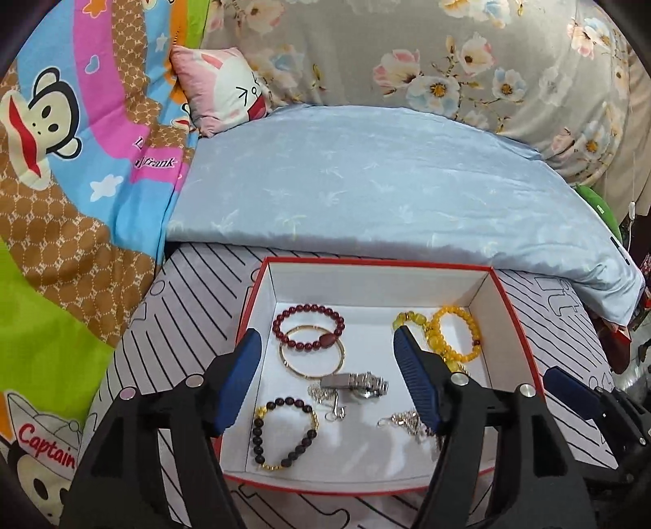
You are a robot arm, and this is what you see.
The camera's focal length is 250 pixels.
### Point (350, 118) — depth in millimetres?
About 748 mm.

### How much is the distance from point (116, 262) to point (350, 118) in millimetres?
About 790 mm.

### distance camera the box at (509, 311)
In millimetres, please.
About 181 mm.

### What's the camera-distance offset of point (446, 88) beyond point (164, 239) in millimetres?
About 413 mm.

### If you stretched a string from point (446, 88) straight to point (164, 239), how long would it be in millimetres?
About 1047 mm.

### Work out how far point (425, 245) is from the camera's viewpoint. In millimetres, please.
About 287 mm.

